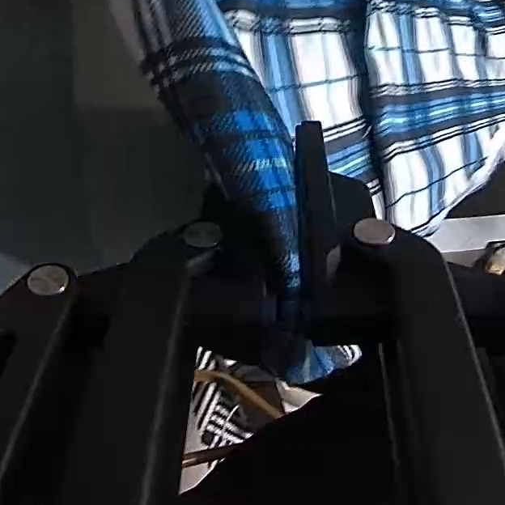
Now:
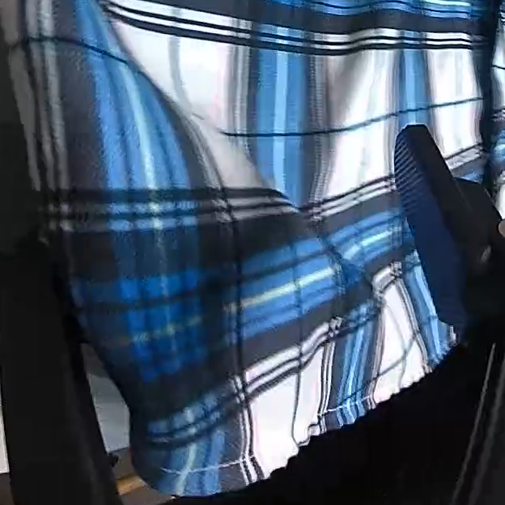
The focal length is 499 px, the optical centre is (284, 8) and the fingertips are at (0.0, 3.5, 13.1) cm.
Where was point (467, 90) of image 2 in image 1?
[339, 69]
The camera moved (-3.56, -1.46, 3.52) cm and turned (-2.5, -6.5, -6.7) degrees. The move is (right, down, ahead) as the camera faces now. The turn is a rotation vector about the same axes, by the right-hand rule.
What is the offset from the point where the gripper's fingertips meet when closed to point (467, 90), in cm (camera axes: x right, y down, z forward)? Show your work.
Same point in image 1: (339, 69)
Lens distortion: too large to triangulate
Estimated depth ≈ 24.8 cm
Right of the camera ≈ 9.6 cm
Down from the camera ≈ 4.3 cm
From the fingertips = (right, down, depth) - fingertips = (9.6, 4.3, 24.8) - (0.0, 3.5, 13.1) = (9.6, 0.8, 11.7) cm
Is that point where the fingertips would close? no
